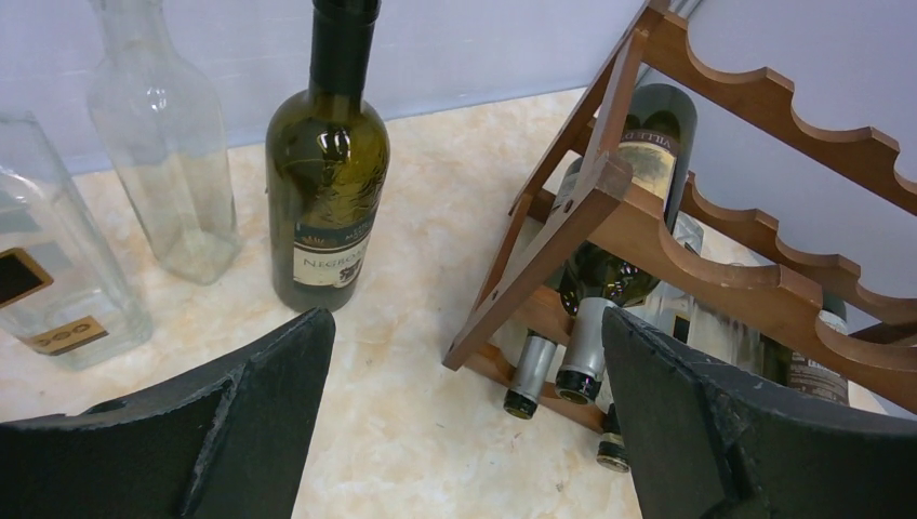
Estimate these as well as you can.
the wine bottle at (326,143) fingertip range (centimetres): 15.7
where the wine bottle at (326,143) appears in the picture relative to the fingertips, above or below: above
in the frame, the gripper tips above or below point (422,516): above
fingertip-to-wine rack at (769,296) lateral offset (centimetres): right 15.6
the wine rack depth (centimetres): 23.9
